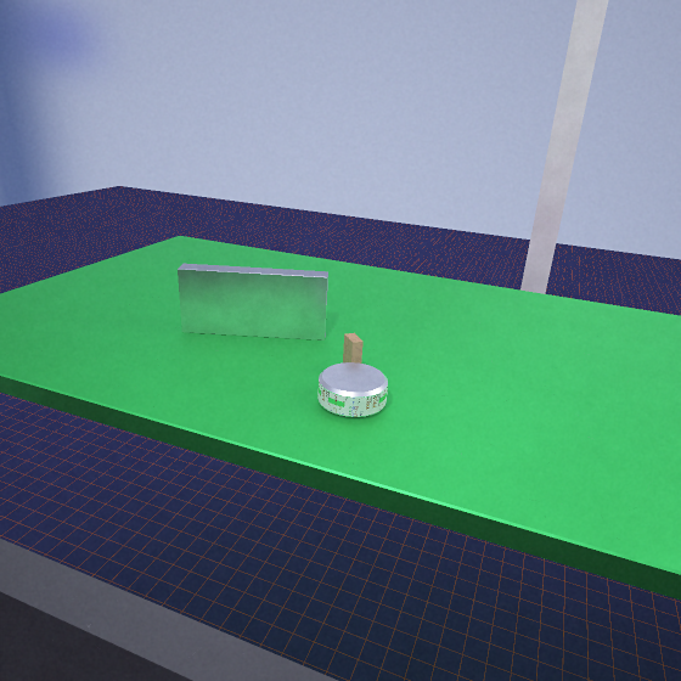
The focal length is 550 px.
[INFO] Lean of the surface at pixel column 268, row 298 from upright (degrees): 0
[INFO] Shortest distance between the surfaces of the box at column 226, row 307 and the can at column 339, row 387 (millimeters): 141
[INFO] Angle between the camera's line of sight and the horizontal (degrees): 24
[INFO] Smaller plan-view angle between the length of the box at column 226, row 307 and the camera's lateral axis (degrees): 1
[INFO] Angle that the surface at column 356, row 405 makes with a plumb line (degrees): 0
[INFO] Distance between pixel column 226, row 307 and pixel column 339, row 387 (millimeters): 273
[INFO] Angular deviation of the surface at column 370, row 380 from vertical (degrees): 90
